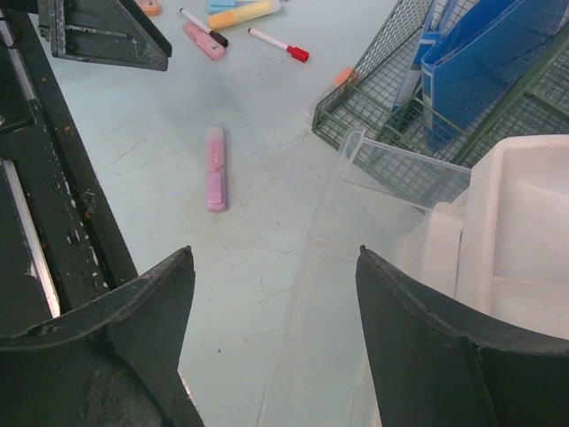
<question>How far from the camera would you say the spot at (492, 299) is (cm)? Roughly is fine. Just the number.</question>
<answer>21</answer>
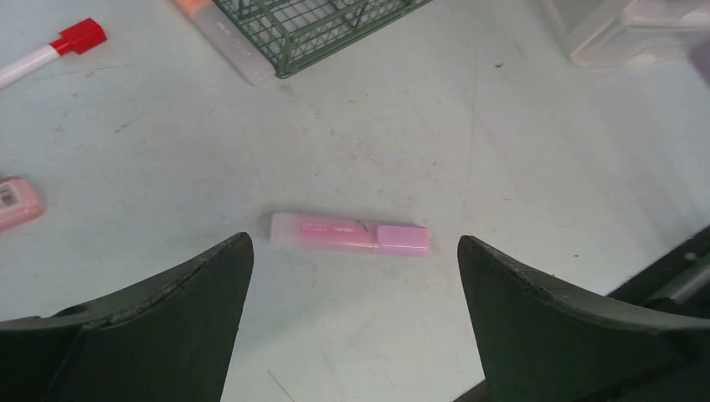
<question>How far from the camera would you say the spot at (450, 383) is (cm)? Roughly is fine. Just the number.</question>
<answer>25</answer>
